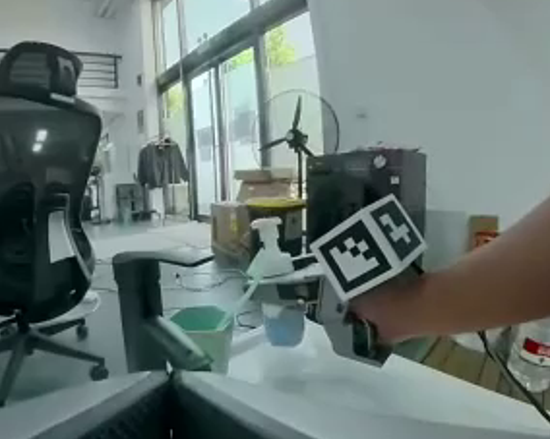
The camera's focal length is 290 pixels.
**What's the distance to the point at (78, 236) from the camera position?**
about 860 millimeters

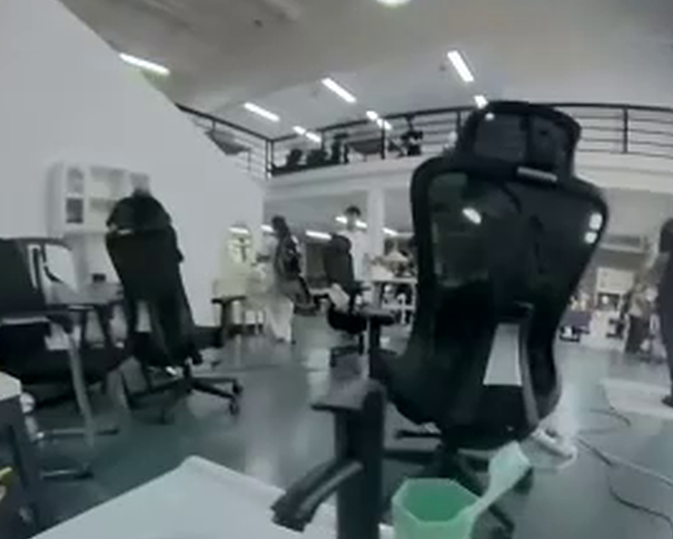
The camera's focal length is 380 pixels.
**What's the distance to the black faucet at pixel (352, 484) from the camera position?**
about 265 millimeters

